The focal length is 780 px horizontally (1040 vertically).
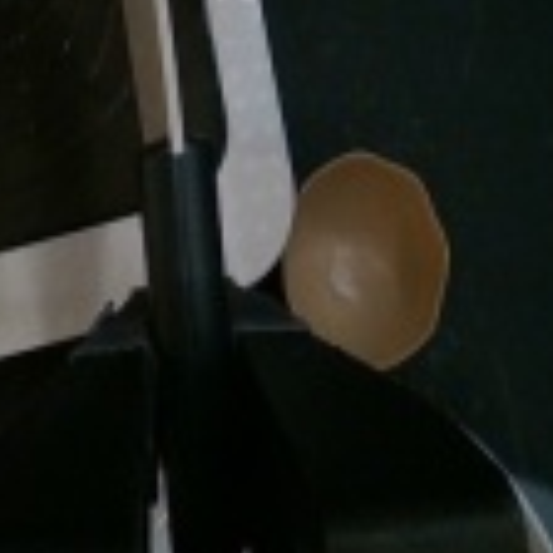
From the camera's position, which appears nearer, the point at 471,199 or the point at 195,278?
the point at 195,278

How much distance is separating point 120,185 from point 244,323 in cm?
9.5

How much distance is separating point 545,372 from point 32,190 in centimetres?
14.8

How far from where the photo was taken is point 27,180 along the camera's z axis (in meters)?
0.193

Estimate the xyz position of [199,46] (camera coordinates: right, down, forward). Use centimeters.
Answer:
(-2.0, -4.6, 20.2)

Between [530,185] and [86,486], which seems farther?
[530,185]

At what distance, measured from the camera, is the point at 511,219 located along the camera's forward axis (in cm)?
23.9

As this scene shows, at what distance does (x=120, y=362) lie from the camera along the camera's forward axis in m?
0.098

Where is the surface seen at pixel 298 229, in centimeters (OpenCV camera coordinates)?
(0.5, -0.9, 20.5)

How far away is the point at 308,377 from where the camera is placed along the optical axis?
0.318 ft

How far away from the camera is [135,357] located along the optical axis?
0.099 meters

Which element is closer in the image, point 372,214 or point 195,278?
point 195,278

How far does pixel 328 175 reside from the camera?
0.206 m

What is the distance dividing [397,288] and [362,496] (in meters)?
0.134

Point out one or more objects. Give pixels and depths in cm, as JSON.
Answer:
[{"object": "small tan bowl", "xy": [367, 254], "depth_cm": 20.9}]

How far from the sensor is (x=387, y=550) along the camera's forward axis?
0.076 m

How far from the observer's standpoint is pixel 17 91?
7.71 inches

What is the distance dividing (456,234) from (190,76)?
8.8cm
